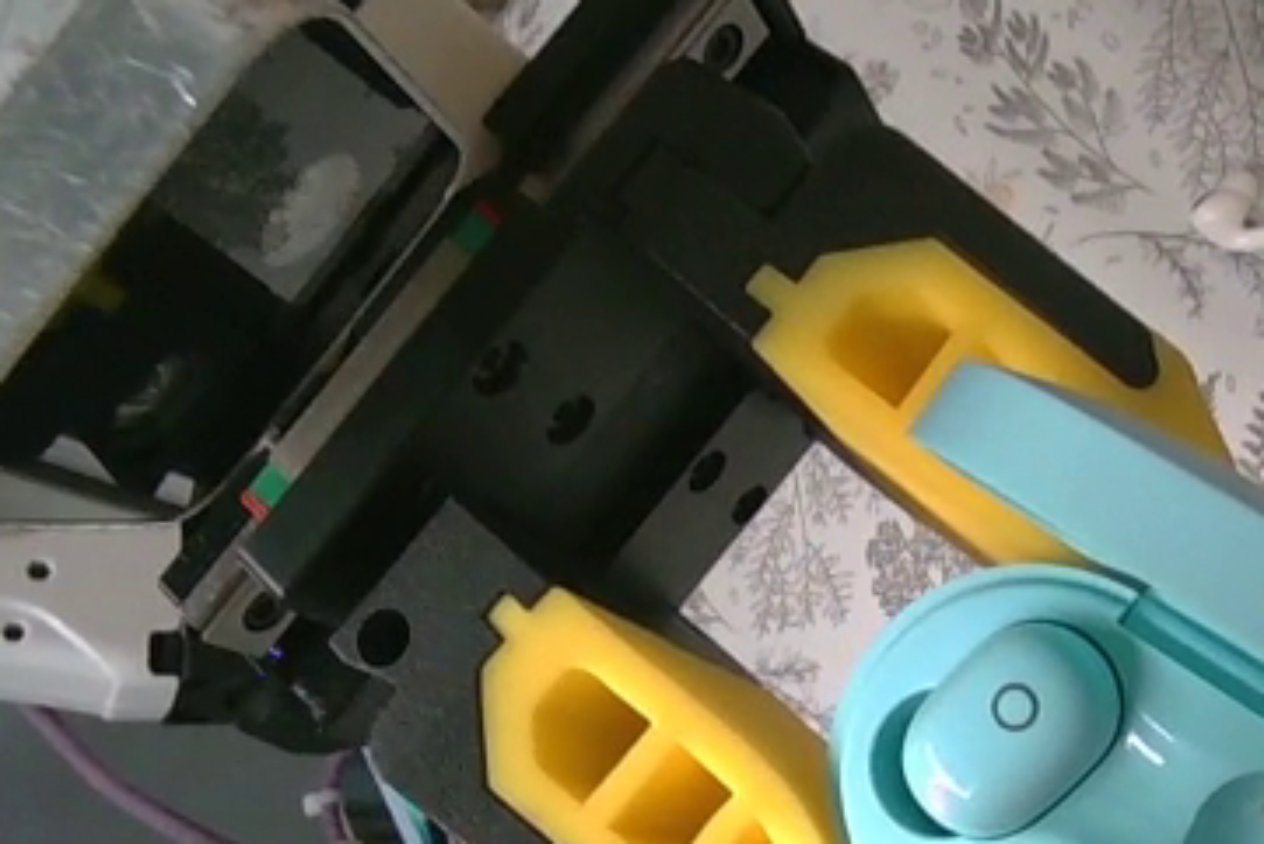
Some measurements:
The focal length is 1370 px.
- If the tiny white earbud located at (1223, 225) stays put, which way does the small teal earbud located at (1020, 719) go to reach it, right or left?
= right
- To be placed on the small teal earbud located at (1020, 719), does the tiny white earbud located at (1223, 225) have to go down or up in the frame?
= down
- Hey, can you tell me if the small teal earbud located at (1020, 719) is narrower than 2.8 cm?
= yep
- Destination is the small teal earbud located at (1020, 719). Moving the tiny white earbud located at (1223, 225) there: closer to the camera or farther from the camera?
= closer
